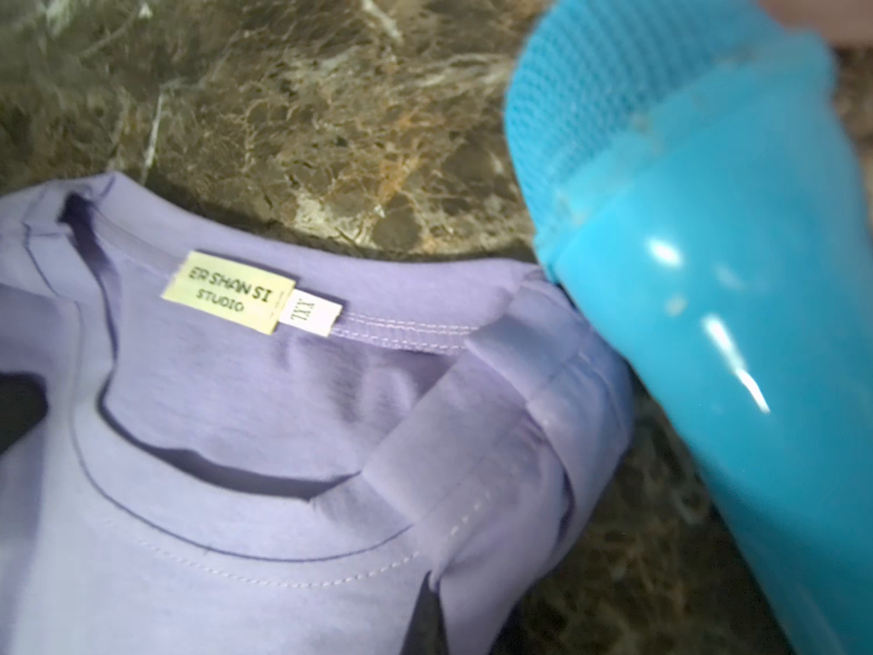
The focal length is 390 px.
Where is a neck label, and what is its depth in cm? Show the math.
Position in the image: (228, 300)
Edges: (219, 317), (238, 262)
Apparent span = sqrt((238 - 219)^2 + (317 - 262)^2) = 58 px
Actual span ≈ 1.7 cm
Distance from the camera = focal length * actual span / apparent span = 390 * 1.7 / 58 = 11.4 cm
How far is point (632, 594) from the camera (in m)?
0.090
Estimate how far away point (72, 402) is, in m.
0.128
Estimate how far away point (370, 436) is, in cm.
10.3
